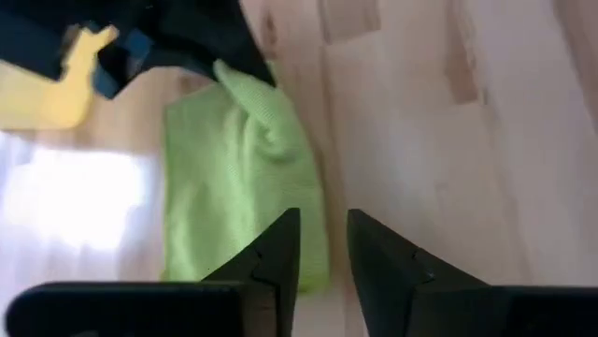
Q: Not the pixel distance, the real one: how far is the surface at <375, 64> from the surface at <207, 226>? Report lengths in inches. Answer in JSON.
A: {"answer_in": 5.7}
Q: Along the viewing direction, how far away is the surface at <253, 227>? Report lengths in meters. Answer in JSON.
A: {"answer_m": 0.171}
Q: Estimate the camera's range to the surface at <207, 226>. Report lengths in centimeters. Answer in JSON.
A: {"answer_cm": 19.2}
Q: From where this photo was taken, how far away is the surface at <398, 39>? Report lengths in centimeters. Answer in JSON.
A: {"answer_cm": 18.2}
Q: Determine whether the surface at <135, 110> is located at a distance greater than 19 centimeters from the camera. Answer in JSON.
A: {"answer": true}
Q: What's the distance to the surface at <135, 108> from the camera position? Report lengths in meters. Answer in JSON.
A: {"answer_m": 0.252}
